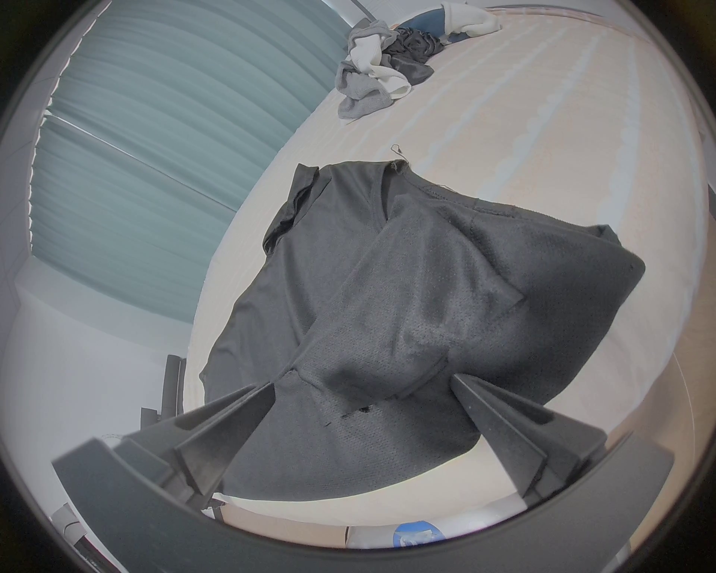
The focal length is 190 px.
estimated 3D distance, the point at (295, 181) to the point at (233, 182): 144.1 cm
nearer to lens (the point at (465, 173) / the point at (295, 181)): the point at (465, 173)
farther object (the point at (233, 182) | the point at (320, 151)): the point at (233, 182)
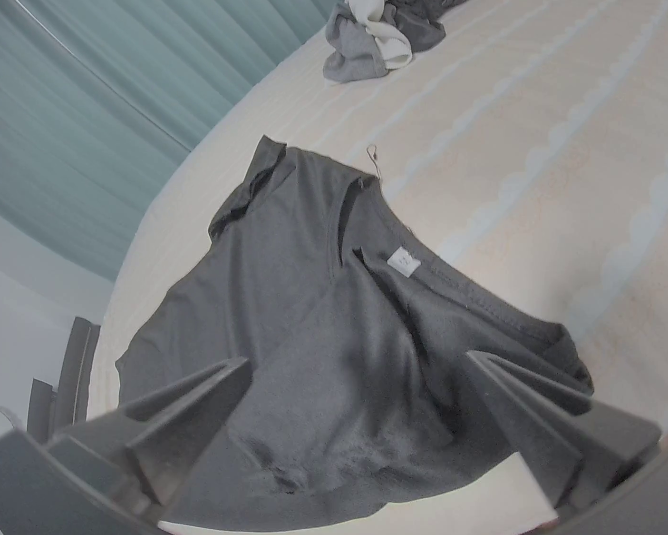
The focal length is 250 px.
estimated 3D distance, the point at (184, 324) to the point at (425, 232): 31.4 cm
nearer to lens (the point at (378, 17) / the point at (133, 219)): the point at (378, 17)
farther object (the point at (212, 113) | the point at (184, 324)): the point at (212, 113)
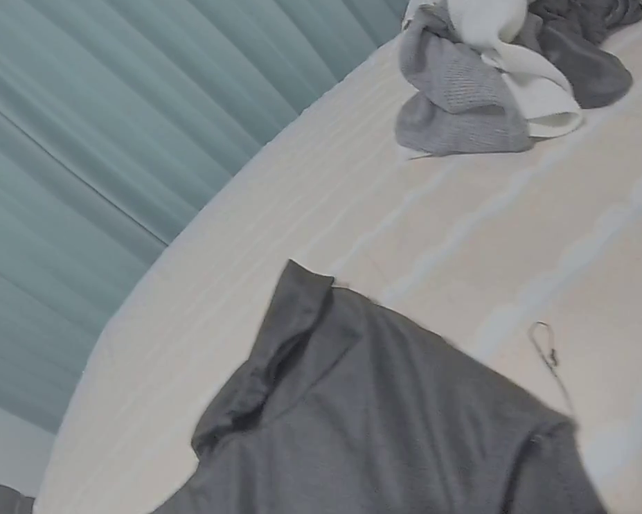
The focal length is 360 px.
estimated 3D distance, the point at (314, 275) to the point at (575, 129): 21.8 cm
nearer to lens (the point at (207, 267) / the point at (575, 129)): the point at (575, 129)
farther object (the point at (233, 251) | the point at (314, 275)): the point at (233, 251)
